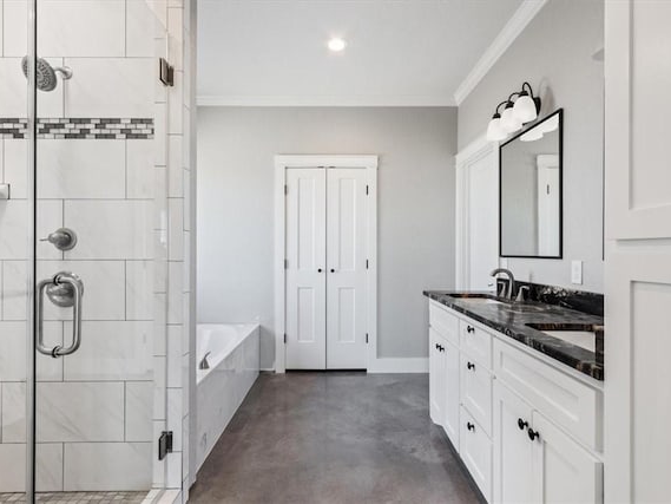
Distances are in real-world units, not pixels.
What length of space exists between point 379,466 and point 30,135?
228cm

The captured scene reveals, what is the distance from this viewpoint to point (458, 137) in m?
3.77

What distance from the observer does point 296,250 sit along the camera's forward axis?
3.79m

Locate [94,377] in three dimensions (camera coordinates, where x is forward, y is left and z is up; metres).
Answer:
(1.67, 1.06, -0.55)

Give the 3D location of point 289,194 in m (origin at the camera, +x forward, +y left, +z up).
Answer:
(3.78, 0.46, 0.57)

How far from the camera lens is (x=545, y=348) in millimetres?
1122

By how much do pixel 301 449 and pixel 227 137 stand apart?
2901mm

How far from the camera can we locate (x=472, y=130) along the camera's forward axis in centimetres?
340

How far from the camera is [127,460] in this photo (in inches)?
67.3

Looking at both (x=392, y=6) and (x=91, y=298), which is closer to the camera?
(x=91, y=298)

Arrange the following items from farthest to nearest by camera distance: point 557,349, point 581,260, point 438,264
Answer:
point 438,264 → point 581,260 → point 557,349

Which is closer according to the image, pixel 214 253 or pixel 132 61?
pixel 132 61

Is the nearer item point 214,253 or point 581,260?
point 581,260

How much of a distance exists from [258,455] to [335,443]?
47 cm

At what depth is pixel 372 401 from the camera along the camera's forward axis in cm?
304

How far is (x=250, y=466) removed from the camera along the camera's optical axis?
2104 millimetres

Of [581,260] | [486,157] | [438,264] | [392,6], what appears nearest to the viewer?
[581,260]

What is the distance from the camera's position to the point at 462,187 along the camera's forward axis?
365cm

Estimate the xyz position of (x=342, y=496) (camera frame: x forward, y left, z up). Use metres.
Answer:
(1.86, -0.03, -1.19)

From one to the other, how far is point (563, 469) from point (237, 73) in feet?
11.2

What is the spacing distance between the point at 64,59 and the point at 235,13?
1.22m

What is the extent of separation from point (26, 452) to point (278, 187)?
2736mm

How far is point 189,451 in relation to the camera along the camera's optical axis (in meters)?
1.82
